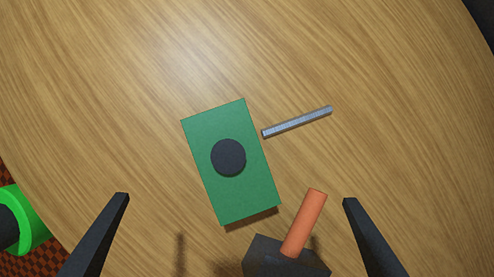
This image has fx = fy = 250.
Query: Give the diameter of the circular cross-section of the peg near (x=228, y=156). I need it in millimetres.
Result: 28 mm.
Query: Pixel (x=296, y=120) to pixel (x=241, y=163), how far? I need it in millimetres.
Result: 85 mm.
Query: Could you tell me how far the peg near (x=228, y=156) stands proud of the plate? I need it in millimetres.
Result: 9 mm.
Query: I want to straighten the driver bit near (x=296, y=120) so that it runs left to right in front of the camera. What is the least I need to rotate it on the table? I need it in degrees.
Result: 19°.
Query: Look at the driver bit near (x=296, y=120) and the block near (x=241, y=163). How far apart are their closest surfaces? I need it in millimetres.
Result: 11 mm.
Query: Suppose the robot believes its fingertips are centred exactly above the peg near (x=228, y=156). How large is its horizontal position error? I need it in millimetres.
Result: 14 mm.
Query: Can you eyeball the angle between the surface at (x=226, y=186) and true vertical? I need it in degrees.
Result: 90°.
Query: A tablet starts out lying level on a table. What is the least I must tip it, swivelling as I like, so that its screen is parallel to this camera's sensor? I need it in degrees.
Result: 7°.
